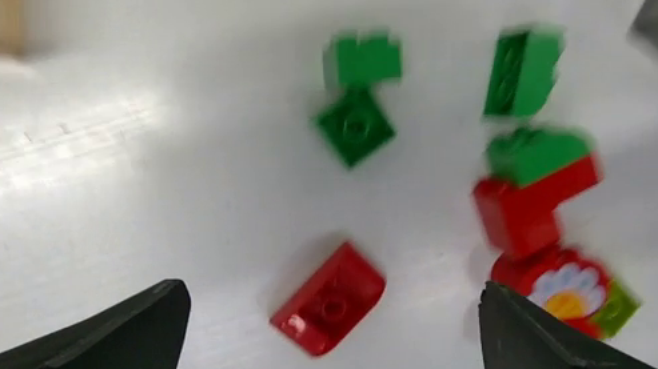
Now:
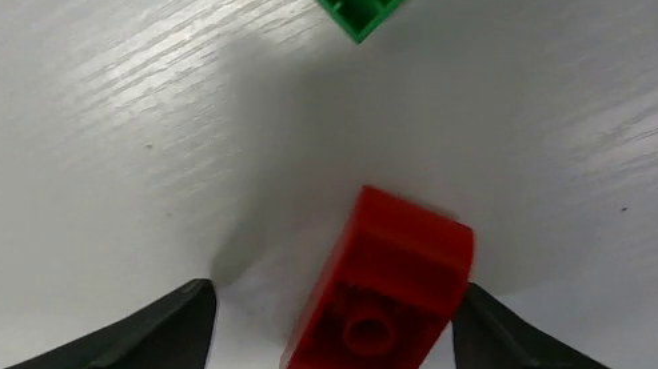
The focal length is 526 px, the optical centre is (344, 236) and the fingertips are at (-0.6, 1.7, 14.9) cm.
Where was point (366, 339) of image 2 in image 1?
[331, 312]
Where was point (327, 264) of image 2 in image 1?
[317, 274]
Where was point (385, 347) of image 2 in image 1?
[338, 317]
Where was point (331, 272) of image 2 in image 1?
[323, 279]
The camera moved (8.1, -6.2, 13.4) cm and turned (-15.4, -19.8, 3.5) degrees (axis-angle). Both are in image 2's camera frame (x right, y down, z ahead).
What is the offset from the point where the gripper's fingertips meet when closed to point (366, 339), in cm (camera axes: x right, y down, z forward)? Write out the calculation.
In image 1: (331, 312)
Lens distortion: small
With the camera's turn undone = (331, 312) rotated by (15.4, 19.8, -3.5) degrees = (520, 163)
Disparity in y = 163 - 339 = -176 px
Pixels from centre = 163 - 236 = -73 px
Depth = (focal length * move down - pixels from centre * move ahead) / disparity = (526 * (-6.2) - (-73) * 13.4) / (-176) = (-3261.2 - (-978.2)) / (-176) = -2283 / (-176) = 13.0 cm
Right of the camera = (x - centre x) * depth / focal length = (366 - 344) * 13.0 / 526 = 0.5 cm
Down from the camera = (y - centre y) * depth / focal length = (339 - 236) * 13.0 / 526 = 2.5 cm
From the fingertips = (right, down, depth) - fingertips = (0.5, 2.5, 13.0) - (-0.6, 1.7, 14.9) = (1.1, 0.8, -1.9) cm
Would the fingertips close on that exact spot? yes
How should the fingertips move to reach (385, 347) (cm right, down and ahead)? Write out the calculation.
In image 1: (338, 317)
Lens distortion: small
With the camera's turn undone = (338, 317) rotated by (15.4, 19.8, -3.5) degrees = (528, 168)
Disparity in y = 168 - 347 = -179 px
Pixels from centre = 168 - 236 = -68 px
Depth = (focal length * move down - pixels from centre * move ahead) / disparity = (526 * (-6.2) - (-68) * 13.4) / (-179) = (-3261.2 - (-911.2)) / (-179) = -2350 / (-179) = 13.1 cm
Right of the camera = (x - centre x) * depth / focal length = (385 - 344) * 13.1 / 526 = 1.0 cm
Down from the camera = (y - centre y) * depth / focal length = (347 - 236) * 13.1 / 526 = 2.8 cm
From the fingertips = (right, down, depth) - fingertips = (1.0, 2.8, 13.1) - (-0.6, 1.7, 14.9) = (1.6, 1.1, -1.8) cm
Would the fingertips close on that exact spot? yes
